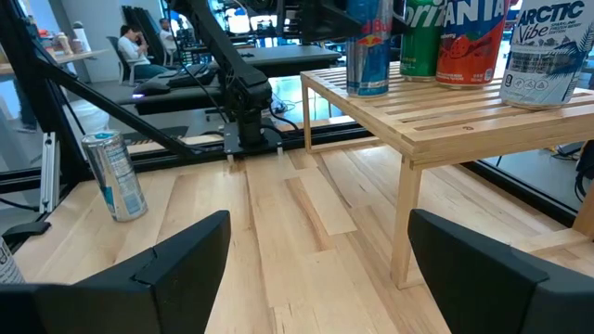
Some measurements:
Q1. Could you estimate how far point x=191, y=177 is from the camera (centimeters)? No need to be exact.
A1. approx. 58cm

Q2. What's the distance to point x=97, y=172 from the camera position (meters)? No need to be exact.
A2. approx. 0.42m

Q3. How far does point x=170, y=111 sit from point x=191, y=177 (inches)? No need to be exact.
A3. approx. 21in

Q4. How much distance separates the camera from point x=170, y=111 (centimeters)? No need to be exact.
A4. approx. 101cm

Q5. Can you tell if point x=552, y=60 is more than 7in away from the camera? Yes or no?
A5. yes

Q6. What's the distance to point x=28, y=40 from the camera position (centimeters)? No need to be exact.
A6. approx. 49cm

